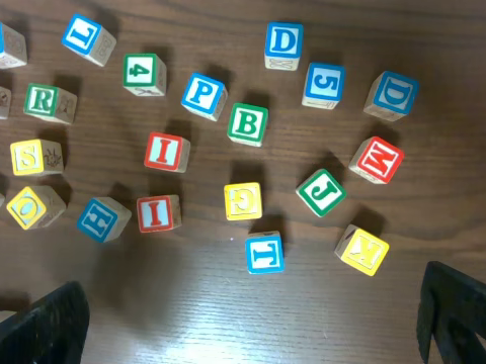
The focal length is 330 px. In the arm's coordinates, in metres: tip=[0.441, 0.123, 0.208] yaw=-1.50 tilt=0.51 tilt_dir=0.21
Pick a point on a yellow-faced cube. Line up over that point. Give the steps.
Yellow-faced cube: at (243, 206)
Going straight down, the gripper lands at: (261, 237)
Error right in the picture: about -0.015 m
Error up in the picture: about 0.026 m
Picture right, in the arm's axes = (cos(yaw), sin(yaw)) = (cos(-1.50), sin(-1.50)) = (0.071, -0.997)
Picture up, in the arm's axes = (-sin(yaw), cos(yaw)) = (0.997, 0.071)
Move = error right * picture right + error up * picture up = -0.015 * (0.071, -0.997) + 0.026 * (0.997, 0.071) = (0.025, 0.017) m
New position = tip + move = (0.441, 0.123) + (0.025, 0.017) = (0.466, 0.140) m
Distance to move = sqrt(0.025^2 + 0.017^2) = 0.030 m
Lined up before moving (within 0.02 m)? 0.030 >= 0.02, so no
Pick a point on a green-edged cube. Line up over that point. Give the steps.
Green-edged cube: at (248, 120)
Going straight down, the gripper lands at: (261, 237)
Error right in the picture: about -0.011 m
Error up in the picture: about 0.099 m
Picture right, in the arm's axes = (cos(yaw), sin(yaw)) = (cos(-1.50), sin(-1.50)) = (0.071, -0.997)
Picture up, in the arm's axes = (-sin(yaw), cos(yaw)) = (0.997, 0.071)
Move = error right * picture right + error up * picture up = -0.011 * (0.071, -0.997) + 0.099 * (0.997, 0.071) = (0.098, 0.018) m
New position = tip + move = (0.441, 0.123) + (0.098, 0.018) = (0.539, 0.141) m
Distance to move = sqrt(0.098^2 + 0.018^2) = 0.100 m
Lined up before moving (within 0.02 m)? 0.100 >= 0.02, so no
